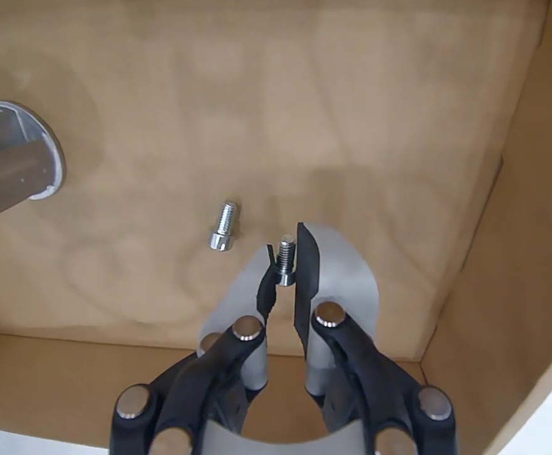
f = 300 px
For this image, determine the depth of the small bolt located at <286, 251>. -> approximately 12.1 cm
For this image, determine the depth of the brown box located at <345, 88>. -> approximately 11.8 cm
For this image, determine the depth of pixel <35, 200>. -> approximately 15.9 cm
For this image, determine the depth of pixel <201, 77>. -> approximately 12.3 cm
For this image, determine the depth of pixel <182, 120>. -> approximately 13.2 cm
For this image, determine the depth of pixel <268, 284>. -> approximately 11.0 cm
